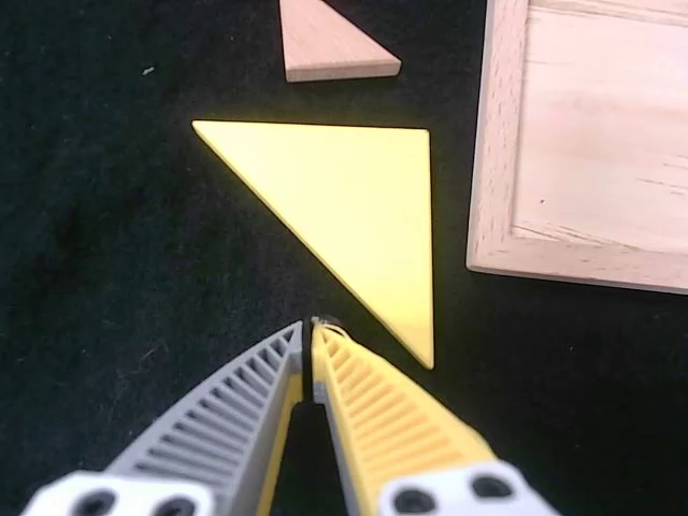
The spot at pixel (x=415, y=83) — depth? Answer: 14.5 cm
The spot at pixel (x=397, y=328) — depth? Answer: 13.7 cm
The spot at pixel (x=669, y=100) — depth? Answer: 14.5 cm
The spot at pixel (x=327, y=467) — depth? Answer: 13.3 cm
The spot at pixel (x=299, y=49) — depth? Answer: 14.8 cm
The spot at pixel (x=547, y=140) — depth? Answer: 14.5 cm
